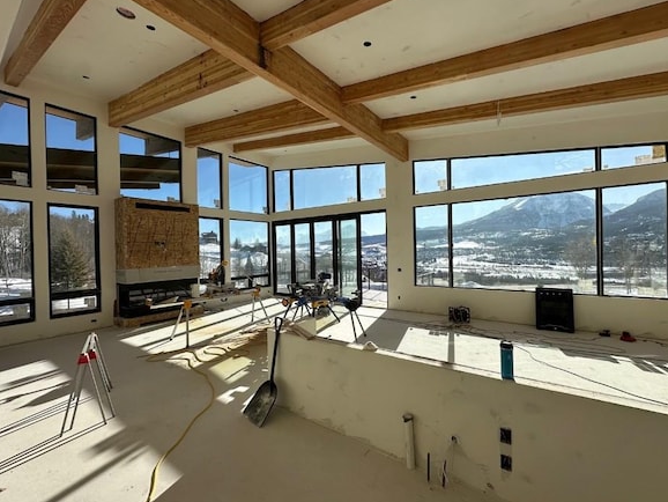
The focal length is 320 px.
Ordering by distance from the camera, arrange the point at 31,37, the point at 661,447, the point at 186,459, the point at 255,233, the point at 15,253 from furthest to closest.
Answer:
1. the point at 255,233
2. the point at 15,253
3. the point at 31,37
4. the point at 186,459
5. the point at 661,447

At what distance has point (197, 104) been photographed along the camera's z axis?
5.69 meters

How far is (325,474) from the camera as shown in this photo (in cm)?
203

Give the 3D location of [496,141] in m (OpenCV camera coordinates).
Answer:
(3.03, -2.05, 6.12)

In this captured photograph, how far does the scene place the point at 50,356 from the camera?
13.5 feet

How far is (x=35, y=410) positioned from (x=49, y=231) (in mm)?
3499

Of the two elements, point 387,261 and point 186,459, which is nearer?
point 186,459

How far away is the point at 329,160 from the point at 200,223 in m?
3.60

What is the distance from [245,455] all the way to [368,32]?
3983 mm

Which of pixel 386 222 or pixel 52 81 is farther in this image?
pixel 386 222

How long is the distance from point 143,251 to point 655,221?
8.59 meters

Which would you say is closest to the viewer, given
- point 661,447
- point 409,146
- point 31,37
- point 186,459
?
point 661,447

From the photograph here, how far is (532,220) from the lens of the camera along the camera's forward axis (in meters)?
5.97

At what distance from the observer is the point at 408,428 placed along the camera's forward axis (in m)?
2.10

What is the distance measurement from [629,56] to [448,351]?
3.99 metres

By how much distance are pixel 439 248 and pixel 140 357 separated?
18.6 ft

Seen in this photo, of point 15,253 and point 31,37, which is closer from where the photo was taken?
point 31,37

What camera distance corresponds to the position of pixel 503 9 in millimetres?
3015

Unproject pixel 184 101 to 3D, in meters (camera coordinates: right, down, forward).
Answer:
(-2.15, -2.14, 4.52)

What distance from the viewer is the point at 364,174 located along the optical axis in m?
7.88

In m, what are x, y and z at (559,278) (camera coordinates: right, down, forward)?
(3.91, 0.47, 5.70)

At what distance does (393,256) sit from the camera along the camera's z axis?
290 inches

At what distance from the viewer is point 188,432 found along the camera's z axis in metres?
2.45
